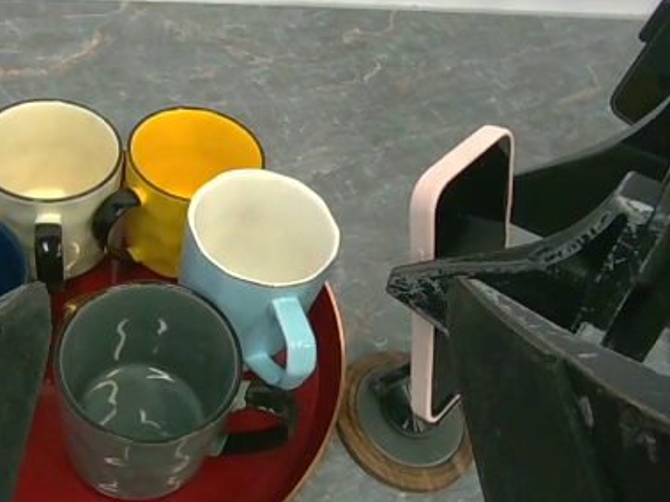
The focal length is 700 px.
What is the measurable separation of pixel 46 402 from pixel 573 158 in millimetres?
309

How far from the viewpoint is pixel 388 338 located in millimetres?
493

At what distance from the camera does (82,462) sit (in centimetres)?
34.0

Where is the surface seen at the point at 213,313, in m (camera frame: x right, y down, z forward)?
(-0.064, 0.032, 0.357)

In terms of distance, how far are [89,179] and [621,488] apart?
409mm

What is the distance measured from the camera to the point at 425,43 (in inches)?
30.01

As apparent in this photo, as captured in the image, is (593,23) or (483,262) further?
(593,23)

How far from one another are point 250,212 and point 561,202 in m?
0.163

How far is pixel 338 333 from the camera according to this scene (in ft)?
1.481

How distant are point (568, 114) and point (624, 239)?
561 mm

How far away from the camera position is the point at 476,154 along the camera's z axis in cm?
31.8

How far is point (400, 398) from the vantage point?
44.2cm

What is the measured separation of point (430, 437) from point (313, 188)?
22.2 cm

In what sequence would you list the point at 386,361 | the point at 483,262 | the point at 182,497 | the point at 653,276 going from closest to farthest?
the point at 653,276 < the point at 483,262 < the point at 182,497 < the point at 386,361

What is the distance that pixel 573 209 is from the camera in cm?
35.1

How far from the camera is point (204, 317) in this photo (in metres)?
0.361

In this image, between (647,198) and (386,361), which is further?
(386,361)

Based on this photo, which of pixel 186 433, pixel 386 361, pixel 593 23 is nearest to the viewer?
pixel 186 433

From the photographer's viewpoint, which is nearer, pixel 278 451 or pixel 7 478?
pixel 7 478

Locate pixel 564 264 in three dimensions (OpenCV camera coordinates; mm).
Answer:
(78, 4, 247)

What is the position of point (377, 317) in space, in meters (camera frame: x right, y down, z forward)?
(0.029, 0.047, 0.503)

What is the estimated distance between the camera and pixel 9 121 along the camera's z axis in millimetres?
406
